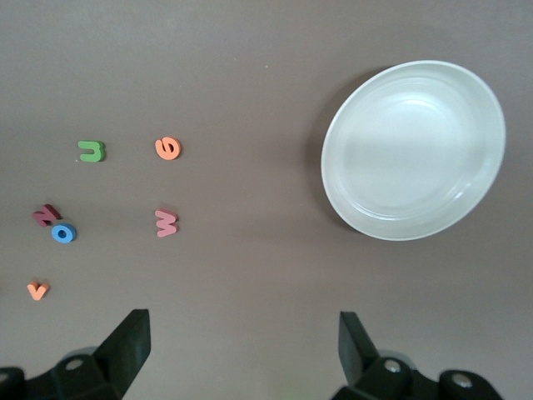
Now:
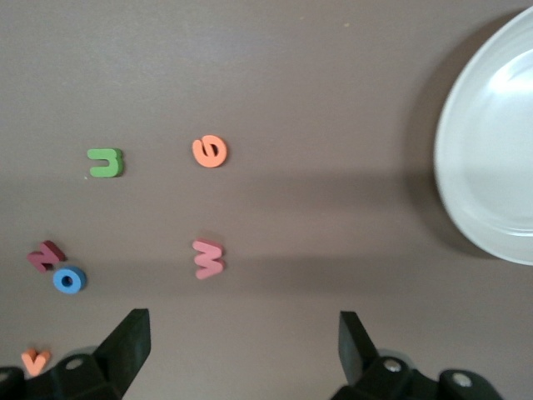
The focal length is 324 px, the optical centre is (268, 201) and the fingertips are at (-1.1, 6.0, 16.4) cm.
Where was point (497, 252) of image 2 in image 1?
[352, 223]
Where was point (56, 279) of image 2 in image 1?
[53, 232]
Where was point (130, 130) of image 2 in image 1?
[110, 129]
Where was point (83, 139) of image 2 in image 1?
[75, 133]
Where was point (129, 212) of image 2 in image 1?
[108, 187]
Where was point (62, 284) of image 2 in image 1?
[58, 236]
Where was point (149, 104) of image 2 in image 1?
[124, 111]
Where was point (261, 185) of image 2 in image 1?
[204, 173]
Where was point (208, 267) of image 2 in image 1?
[166, 229]
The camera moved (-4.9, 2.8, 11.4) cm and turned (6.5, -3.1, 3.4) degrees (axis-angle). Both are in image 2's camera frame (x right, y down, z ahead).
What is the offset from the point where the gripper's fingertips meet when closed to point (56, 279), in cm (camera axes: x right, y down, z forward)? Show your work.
In image 1: (53, 232)
Lens distortion: small, but the parallax is too slight for a reliable depth
Depth: about 28.7 cm
Right of the camera: about -19.1 cm
Down from the camera: about 7.0 cm
From the fingertips = (right, down, depth) - fingertips = (-19.1, 7.0, 28.7) - (-1.1, 6.0, 16.4) = (-18.0, 1.0, 12.3) cm
Between the fingers? no
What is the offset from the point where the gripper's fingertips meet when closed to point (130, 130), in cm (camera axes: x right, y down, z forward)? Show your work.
In image 1: (110, 129)
Lens distortion: small
Corrected for the turn = (110, 129) rotated by (-6.5, 3.1, -3.4) degrees = (131, 177)
Disparity in y = 177 - 130 = 47 px
Pixels from centre = 177 - 201 = -24 px
Depth = (focal length * move down - pixels from centre * move ahead) / disparity = (324 * 2.8 - (-24) * 11.4) / 47 = (907.2 - (-273.6)) / 47 = 1180.8 / 47 = 25.1 cm
Right of the camera = (x - centre x) * depth / focal length = (130 - 268) * 25.1 / 324 = -10.7 cm
Down from the camera = (y - centre y) * depth / focal length = (130 - 201) * 25.1 / 324 = -5.5 cm
From the fingertips = (right, down, depth) - fingertips = (-10.7, -5.5, 25.1) - (-1.1, 6.0, 16.4) = (-9.6, -11.5, 8.7) cm
Between the fingers? no
